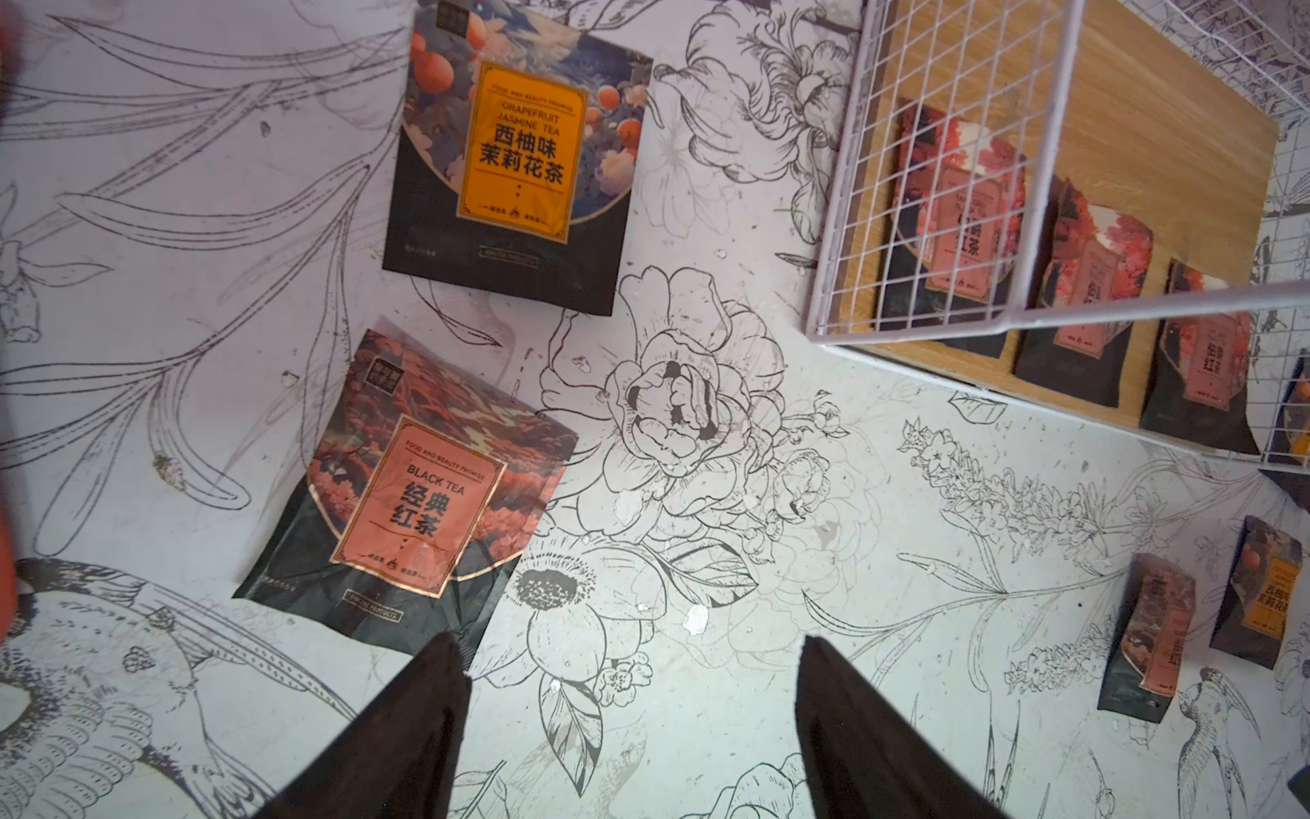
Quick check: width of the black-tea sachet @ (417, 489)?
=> About 7.4 cm across.
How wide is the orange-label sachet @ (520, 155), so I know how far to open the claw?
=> Approximately 3.8 cm.
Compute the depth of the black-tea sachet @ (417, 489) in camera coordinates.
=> Around 15.3 cm.
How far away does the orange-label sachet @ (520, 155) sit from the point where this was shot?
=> I'd estimate 15.7 cm.
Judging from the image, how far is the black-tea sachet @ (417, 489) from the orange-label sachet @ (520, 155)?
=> I'd say 11.1 cm.
